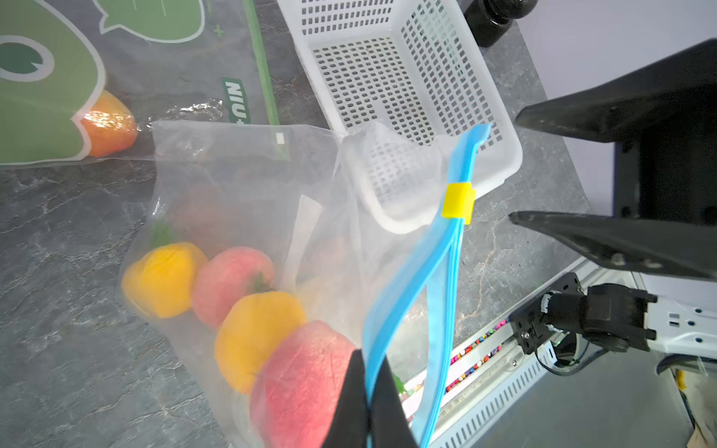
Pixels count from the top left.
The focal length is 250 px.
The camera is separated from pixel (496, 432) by 15.9 in.
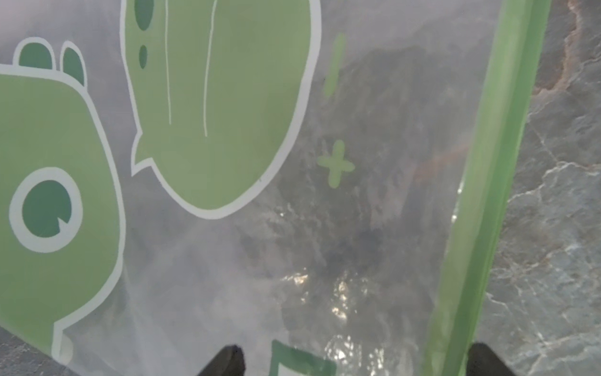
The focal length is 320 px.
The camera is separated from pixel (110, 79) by 7.7 in.
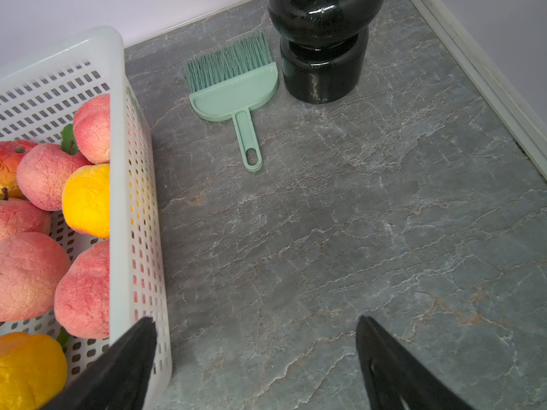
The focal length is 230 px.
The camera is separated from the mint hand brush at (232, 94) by 11.5 in.
